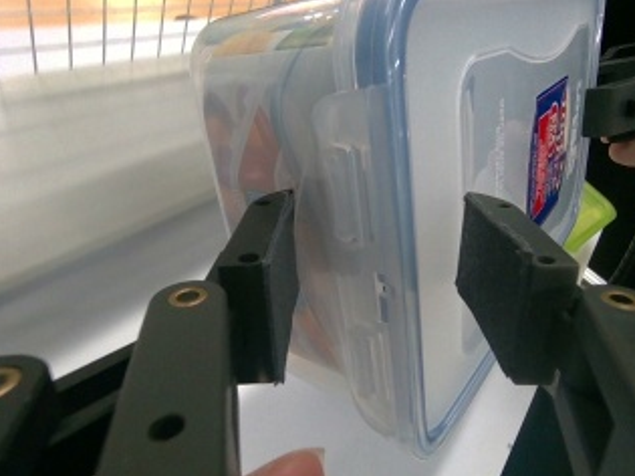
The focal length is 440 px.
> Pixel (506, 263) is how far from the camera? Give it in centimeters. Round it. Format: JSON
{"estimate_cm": 9}
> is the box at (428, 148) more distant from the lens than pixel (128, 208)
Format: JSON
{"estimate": false}
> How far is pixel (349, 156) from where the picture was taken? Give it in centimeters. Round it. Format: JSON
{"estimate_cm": 10}
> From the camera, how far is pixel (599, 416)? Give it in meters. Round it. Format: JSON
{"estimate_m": 0.07}
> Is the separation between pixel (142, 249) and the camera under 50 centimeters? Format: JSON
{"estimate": true}
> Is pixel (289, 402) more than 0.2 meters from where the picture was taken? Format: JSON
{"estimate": true}
